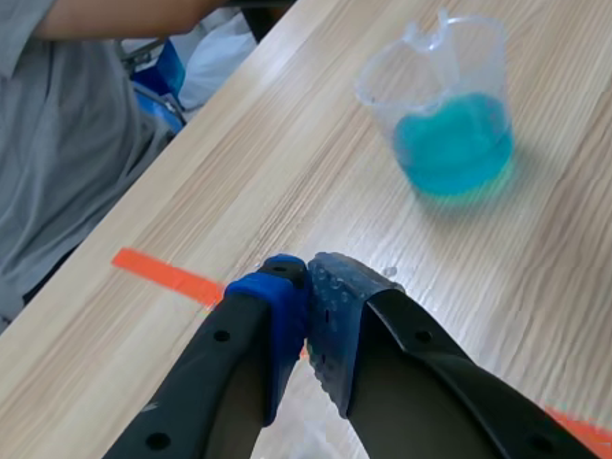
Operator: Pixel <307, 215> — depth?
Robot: 427 mm
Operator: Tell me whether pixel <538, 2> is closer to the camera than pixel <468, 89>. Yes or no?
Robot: No
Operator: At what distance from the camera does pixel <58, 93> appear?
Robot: 724 mm
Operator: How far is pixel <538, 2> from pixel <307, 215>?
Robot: 286 mm
